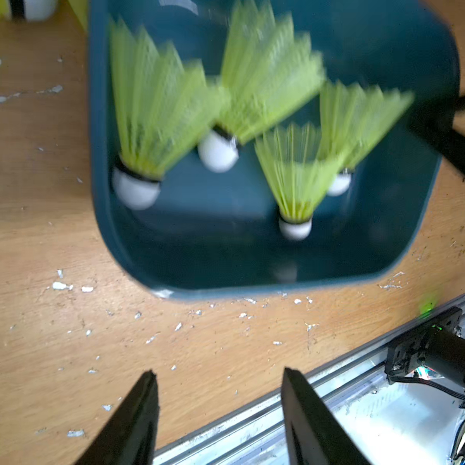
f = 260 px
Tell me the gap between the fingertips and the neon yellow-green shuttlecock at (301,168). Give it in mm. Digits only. 141
